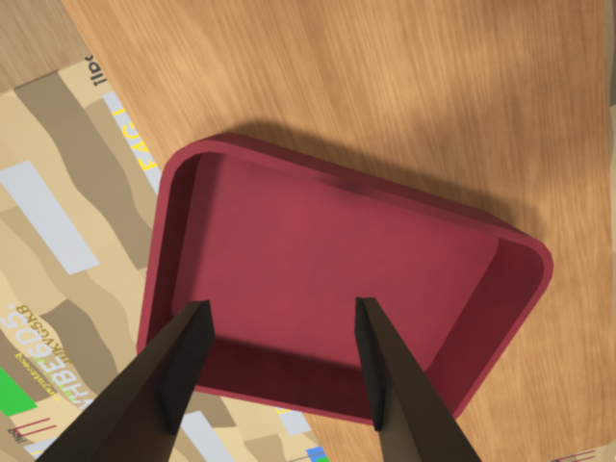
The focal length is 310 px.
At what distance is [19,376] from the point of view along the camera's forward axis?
306 millimetres

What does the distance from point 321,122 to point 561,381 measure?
36.3 centimetres

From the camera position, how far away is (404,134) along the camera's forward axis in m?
0.230

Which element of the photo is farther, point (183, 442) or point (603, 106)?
point (183, 442)

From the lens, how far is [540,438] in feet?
1.183

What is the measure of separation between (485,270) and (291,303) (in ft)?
0.565

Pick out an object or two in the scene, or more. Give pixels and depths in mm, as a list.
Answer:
- bin (314,269): 266 mm

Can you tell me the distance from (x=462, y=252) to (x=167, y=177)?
0.233 metres

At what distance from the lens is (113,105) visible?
0.717ft

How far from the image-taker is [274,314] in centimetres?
28.2

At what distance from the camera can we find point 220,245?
255 mm

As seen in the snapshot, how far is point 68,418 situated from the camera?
1.079 ft

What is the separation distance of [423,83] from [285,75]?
9.6 cm

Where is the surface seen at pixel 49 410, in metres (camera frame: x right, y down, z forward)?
(-0.268, 0.186, 0.324)

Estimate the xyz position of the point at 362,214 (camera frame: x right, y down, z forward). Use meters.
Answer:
(0.043, -0.013, 0.249)

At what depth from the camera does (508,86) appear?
0.220 metres

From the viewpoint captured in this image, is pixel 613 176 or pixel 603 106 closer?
pixel 603 106

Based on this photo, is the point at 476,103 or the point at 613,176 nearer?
the point at 476,103
